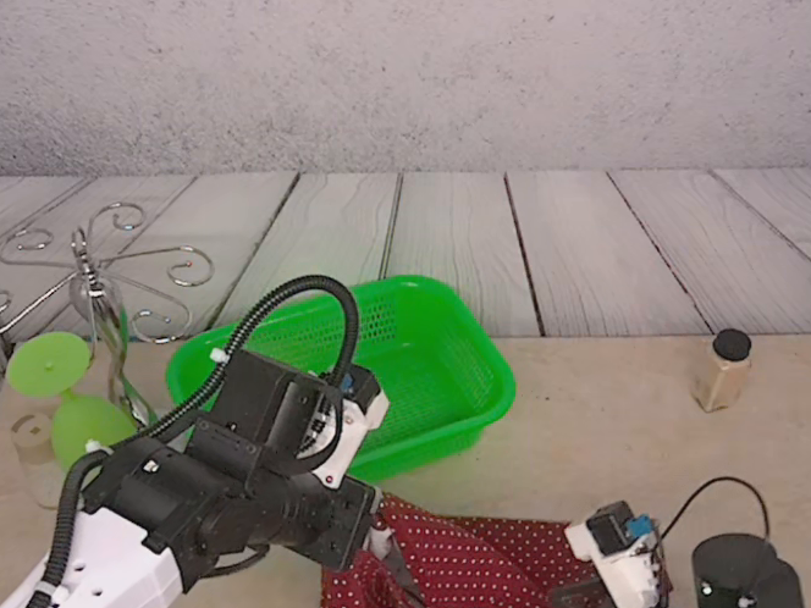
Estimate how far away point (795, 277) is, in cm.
119.9
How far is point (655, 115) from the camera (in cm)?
103.4
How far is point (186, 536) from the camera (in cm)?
51.1
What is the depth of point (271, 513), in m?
0.619
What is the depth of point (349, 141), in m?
1.056
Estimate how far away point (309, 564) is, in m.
0.681
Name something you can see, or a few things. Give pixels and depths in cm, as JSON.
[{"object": "small spice jar black lid", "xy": [717, 390], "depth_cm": 112.4}, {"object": "small clear glass cup", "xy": [33, 442], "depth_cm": 99.9}]
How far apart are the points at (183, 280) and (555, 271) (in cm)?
50.2
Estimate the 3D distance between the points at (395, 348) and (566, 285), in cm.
23.9
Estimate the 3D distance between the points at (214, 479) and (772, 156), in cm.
82.5
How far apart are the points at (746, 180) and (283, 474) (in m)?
0.743
